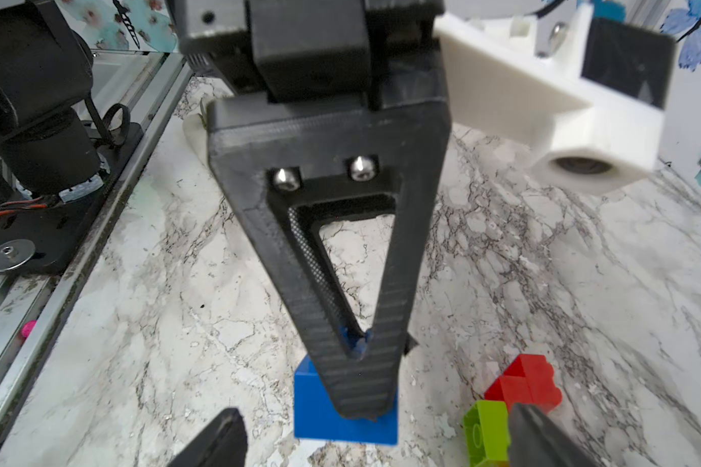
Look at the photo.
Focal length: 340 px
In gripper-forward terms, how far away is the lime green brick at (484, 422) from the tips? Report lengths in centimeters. 7.8 centimeters
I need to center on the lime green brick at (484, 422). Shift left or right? Right
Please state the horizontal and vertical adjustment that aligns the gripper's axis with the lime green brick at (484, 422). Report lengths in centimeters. 6.9 centimeters right; 10.3 centimeters down
